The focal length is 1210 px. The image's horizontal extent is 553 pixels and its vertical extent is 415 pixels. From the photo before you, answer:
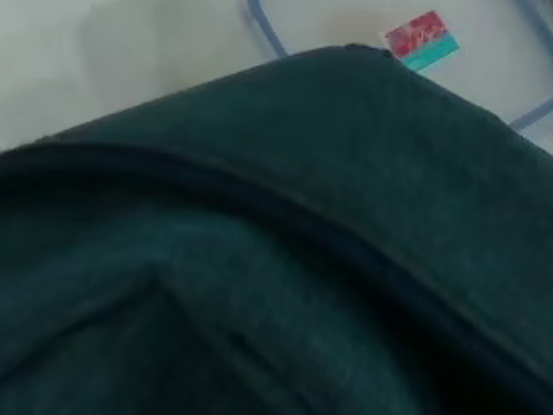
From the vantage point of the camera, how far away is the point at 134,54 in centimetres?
41.0

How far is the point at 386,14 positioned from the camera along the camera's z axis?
52.1cm

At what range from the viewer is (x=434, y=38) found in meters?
0.535

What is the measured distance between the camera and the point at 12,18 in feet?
1.251

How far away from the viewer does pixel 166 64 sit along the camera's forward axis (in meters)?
0.419

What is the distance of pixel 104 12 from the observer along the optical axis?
41.0cm

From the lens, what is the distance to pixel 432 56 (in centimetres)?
52.8

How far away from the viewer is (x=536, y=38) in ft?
1.944

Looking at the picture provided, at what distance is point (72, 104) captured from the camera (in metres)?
0.383
